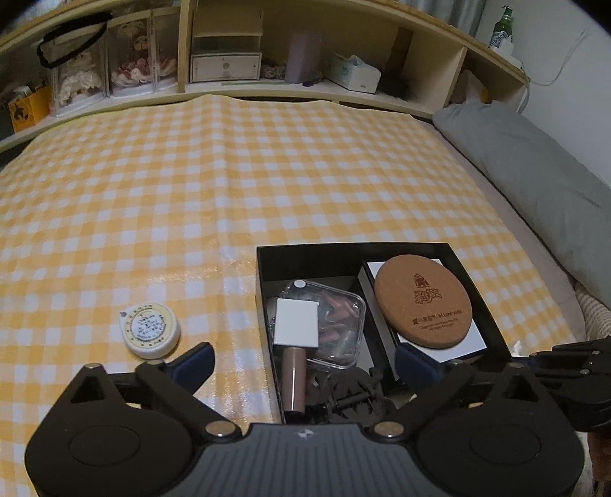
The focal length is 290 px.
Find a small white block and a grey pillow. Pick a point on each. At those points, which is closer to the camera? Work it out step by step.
Small white block: at (297, 322), depth ≈ 20.3 cm
Grey pillow: at (535, 168), depth ≈ 45.2 cm
Compare the depths: 20.3 < 45.2
Closer to the camera: small white block
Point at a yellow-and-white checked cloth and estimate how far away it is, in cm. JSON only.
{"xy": [214, 184], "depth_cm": 35.0}
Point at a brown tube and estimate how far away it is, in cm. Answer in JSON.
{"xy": [295, 379], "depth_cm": 17.9}
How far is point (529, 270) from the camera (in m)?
0.382
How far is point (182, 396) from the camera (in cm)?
7.4
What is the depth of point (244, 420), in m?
0.200
